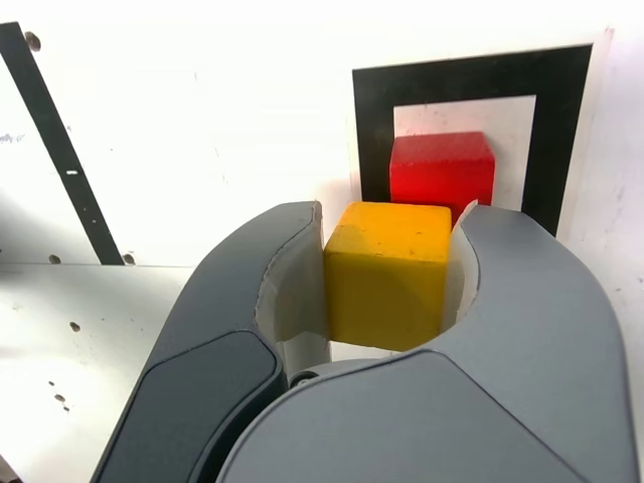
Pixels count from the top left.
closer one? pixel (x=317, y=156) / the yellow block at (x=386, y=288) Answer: Looking at pixel (x=317, y=156) and the yellow block at (x=386, y=288), what sits nearer the lens is the yellow block at (x=386, y=288).
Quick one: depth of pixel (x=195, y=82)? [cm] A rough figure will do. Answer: The distance between the lens and pixel (x=195, y=82) is 20 centimeters.
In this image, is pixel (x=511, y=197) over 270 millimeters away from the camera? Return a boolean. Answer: false
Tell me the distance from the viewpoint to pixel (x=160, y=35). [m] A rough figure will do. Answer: The camera sees pixel (x=160, y=35) at a depth of 0.19 meters.
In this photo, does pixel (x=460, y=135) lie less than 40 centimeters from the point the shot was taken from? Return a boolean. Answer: true
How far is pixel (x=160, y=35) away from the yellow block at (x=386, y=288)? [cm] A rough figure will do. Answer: The distance from pixel (x=160, y=35) to the yellow block at (x=386, y=288) is 17 centimeters.
